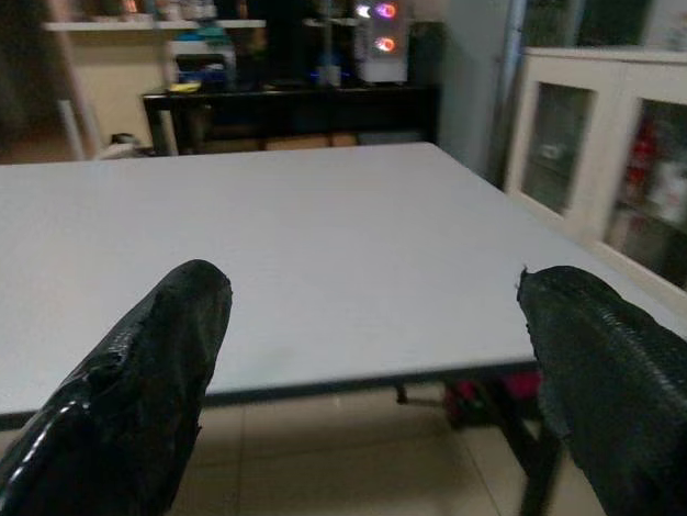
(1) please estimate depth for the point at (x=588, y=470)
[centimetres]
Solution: The point at (x=588, y=470) sits about 7.9 centimetres away.
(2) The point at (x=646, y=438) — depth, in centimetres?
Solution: The point at (x=646, y=438) sits about 6.4 centimetres away.
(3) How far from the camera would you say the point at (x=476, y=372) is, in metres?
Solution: 0.336 metres or so.
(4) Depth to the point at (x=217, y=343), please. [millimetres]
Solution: It's 92 millimetres away.
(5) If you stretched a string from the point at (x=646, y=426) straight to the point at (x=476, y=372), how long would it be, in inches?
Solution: About 11.2 inches.
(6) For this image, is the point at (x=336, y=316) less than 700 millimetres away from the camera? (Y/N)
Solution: Y
